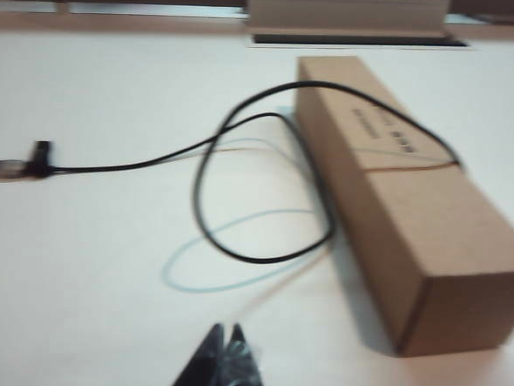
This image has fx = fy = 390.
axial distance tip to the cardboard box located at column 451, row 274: 3.1 in
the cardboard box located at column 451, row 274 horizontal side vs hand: right
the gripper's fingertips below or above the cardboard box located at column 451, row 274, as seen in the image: below
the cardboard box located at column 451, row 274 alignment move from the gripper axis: 3.8 in right, 2.0 in down
